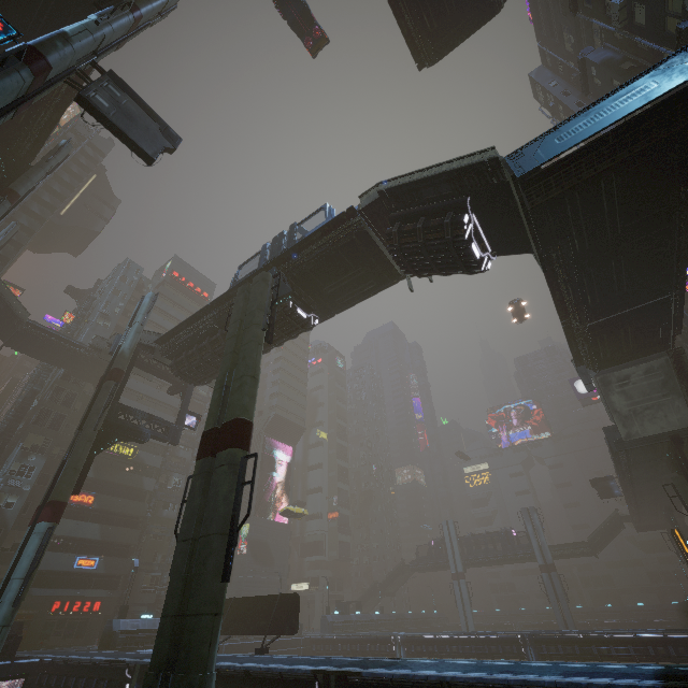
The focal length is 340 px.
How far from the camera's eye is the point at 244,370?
13438mm

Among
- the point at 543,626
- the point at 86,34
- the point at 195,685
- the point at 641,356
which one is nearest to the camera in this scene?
the point at 195,685

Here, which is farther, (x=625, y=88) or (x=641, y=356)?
(x=641, y=356)

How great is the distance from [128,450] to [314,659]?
124ft

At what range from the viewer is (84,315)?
49.1 meters

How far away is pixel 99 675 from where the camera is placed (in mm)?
20844

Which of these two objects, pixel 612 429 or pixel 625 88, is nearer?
pixel 625 88

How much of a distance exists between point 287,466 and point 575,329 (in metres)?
61.7

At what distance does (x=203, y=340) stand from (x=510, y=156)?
20.7m

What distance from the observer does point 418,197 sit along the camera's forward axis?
1566 centimetres

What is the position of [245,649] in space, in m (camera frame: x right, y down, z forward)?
(-10.57, 32.87, 36.97)

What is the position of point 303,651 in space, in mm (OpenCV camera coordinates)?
(-4988, 38107, 42562)

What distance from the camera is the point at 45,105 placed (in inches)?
917

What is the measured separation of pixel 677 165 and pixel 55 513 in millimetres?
32930

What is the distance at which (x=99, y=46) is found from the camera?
1452 centimetres

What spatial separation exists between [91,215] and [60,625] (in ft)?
192

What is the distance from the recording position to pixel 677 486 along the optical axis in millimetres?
25406

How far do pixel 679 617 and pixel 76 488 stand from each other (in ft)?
273

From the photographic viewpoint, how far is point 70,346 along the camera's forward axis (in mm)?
39156

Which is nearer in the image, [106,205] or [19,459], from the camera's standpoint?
[19,459]

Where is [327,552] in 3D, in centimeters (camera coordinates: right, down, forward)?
(-387, 4830, 7988)

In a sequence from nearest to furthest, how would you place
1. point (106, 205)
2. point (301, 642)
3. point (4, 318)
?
point (4, 318) < point (301, 642) < point (106, 205)

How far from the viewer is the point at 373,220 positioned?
18.3m
